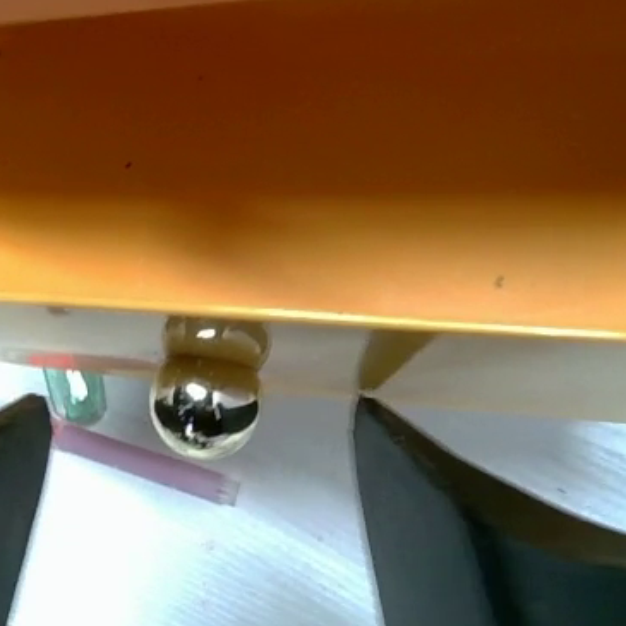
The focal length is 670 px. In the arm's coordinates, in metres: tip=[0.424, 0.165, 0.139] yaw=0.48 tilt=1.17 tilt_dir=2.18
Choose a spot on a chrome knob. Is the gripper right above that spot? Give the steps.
Chrome knob: at (203, 402)
Where the gripper would land: (200, 413)
Gap right in the image ≈ 0.007 m
Gap up in the image ≈ -0.001 m
Image right, in the arm's axes = (cos(yaw), sin(yaw)) = (cos(0.48), sin(0.48)) = (0.887, 0.462)
Image up, in the arm's axes = (-sin(yaw), cos(yaw)) = (-0.462, 0.887)
Move = gap right × image right + gap up × image up = 0.007 × (0.887, 0.462) + (-0.001) × (-0.462, 0.887) = (0.007, 0.002) m
Goal = tip + move = (0.424, 0.165) + (0.007, 0.002) = (0.431, 0.167) m
Distance to move = √(0.007² + 0.002²) = 0.007 m
Lined up (within 0.02 m)? 0.007 < 0.02, so yes
